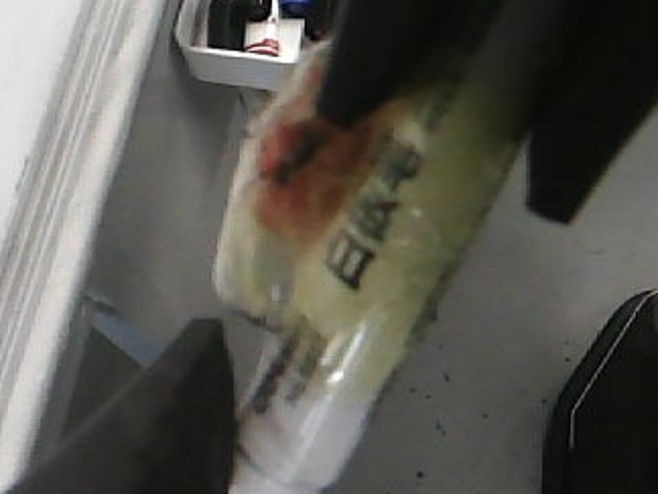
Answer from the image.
The camera's distance to the surface at 9,326 comes out to 23 cm.
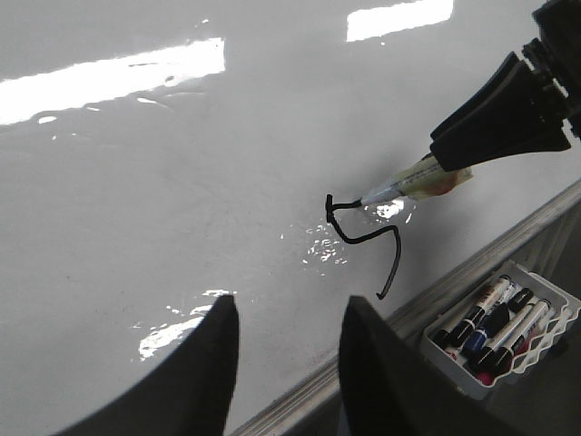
The camera's distance to the surface at 329,324 comes out to 30 cm.
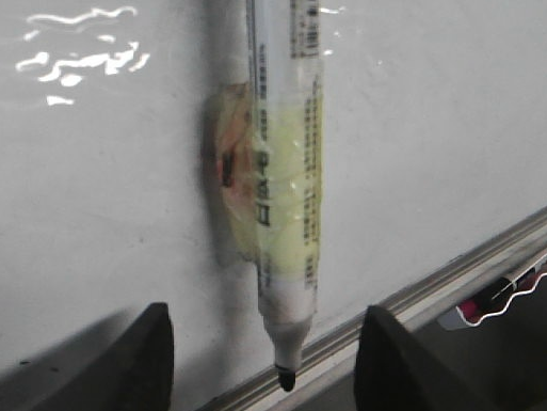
The camera's distance to the surface at 202,110 comes out to 13 cm.
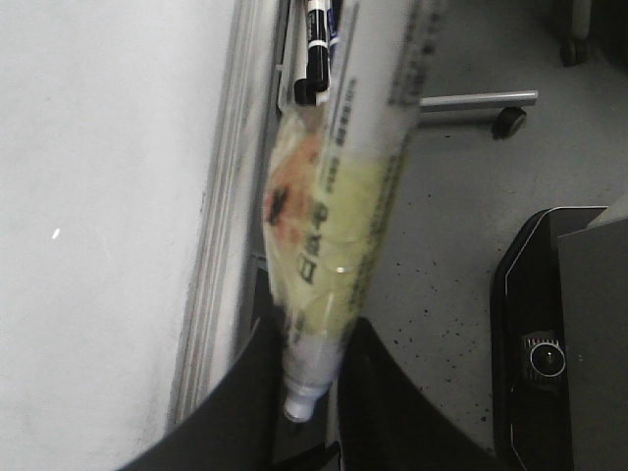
The camera's distance to the surface at 292,169 comes out to 10 cm.
